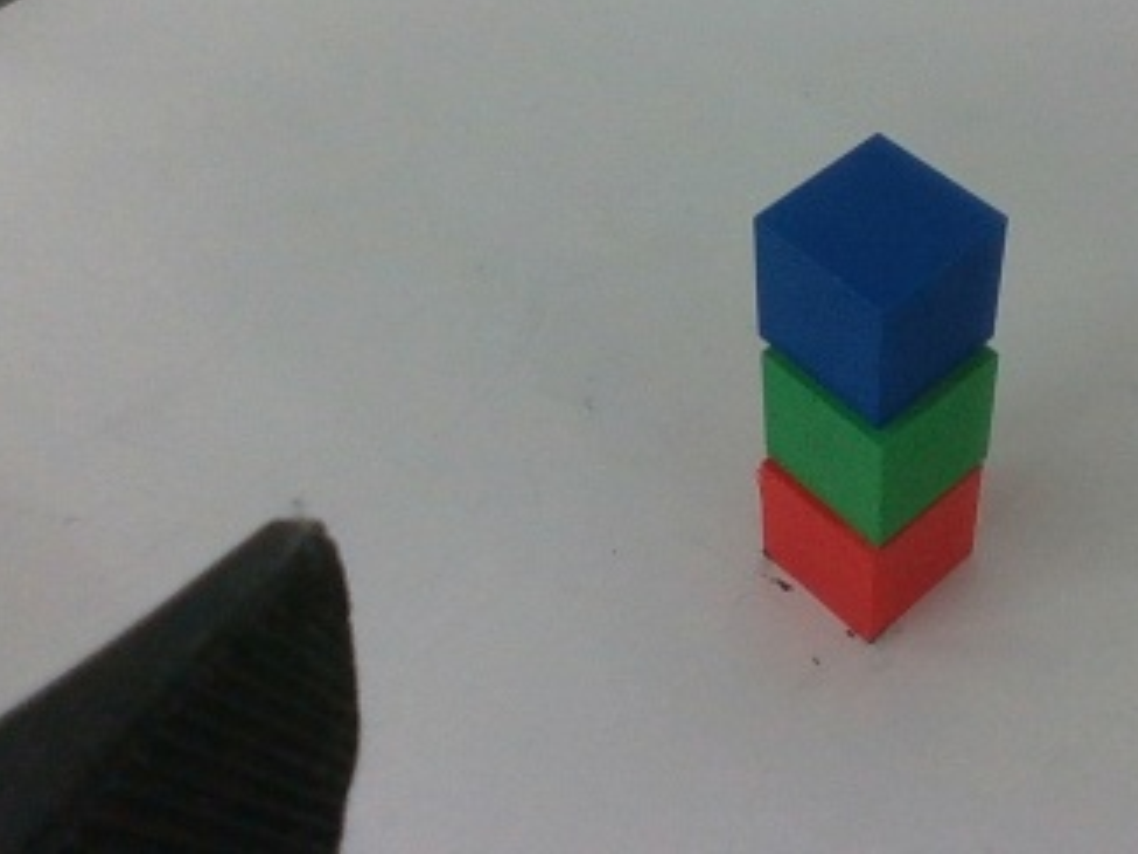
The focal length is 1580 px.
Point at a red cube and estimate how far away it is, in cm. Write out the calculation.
Pixel: (866, 579)
Edge pixels: (765, 549), (968, 556)
Size in pixels = sqrt((968 - 765)^2 + (556 - 549)^2) = 203 px
Real size ≈ 6.6 cm
Distance = focal length * real size / size in pixels = 1580 * 6.6 / 203 = 51.4 cm
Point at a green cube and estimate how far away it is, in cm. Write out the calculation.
Pixel: (866, 467)
Edge pixels: (769, 448), (986, 445)
Size in pixels = sqrt((986 - 769)^2 + (448 - 445)^2) = 217 px
Real size ≈ 6.6 cm
Distance = focal length * real size / size in pixels = 1580 * 6.6 / 217 = 48.1 cm
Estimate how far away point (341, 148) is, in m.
0.669
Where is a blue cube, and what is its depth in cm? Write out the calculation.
Pixel: (880, 239)
Edge pixels: (783, 201), (975, 348)
Size in pixels = sqrt((975 - 783)^2 + (348 - 201)^2) = 242 px
Real size ≈ 6.9 cm
Distance = focal length * real size / size in pixels = 1580 * 6.9 / 242 = 45.0 cm
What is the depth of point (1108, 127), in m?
0.667
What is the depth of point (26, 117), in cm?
68.5
